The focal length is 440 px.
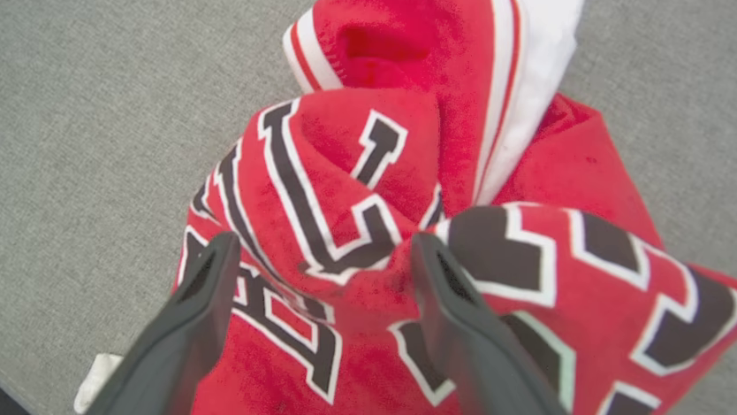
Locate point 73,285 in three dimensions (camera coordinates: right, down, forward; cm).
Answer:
(-13.5, 3.6, 18.1)

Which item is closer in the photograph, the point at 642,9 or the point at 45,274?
the point at 45,274

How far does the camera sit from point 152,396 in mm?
62

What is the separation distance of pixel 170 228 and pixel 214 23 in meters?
0.101

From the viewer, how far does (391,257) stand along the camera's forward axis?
0.113 metres

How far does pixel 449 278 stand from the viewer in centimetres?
9.3

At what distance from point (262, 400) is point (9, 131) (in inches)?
7.07

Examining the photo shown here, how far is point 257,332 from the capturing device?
0.144 metres

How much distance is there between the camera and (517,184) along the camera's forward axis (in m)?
0.163

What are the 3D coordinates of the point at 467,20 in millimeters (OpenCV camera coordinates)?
(30, -58, 140)

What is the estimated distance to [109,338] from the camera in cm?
17.9

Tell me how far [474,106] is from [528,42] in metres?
0.031

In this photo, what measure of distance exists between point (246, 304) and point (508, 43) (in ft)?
0.396

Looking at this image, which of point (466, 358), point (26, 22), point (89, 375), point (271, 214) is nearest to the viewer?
point (466, 358)

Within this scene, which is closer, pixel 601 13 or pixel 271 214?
pixel 271 214

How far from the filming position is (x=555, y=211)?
11.1 centimetres

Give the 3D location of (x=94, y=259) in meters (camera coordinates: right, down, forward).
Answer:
(-0.124, 0.024, 0.182)

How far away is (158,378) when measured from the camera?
0.213ft

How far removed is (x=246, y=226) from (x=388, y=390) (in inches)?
2.67

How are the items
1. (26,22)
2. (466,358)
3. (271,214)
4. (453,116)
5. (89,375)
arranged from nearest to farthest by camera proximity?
1. (466,358)
2. (271,214)
3. (453,116)
4. (89,375)
5. (26,22)

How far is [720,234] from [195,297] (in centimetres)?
21.4

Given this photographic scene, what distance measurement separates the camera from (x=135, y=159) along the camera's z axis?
188 mm
